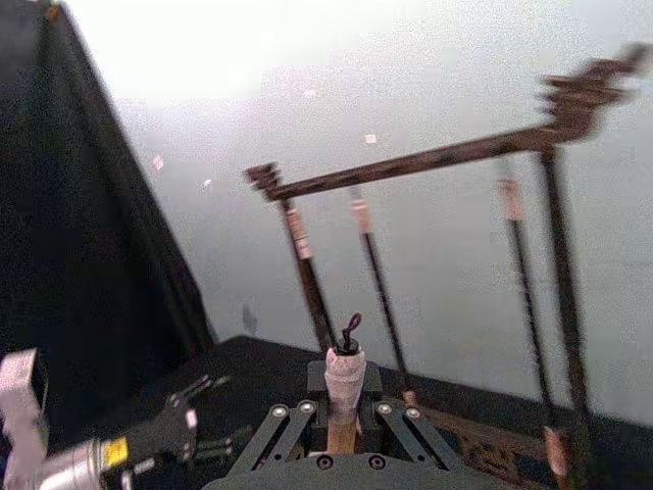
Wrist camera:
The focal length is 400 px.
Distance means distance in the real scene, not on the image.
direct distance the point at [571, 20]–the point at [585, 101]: 186mm
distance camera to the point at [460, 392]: 549mm
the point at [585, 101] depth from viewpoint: 207mm
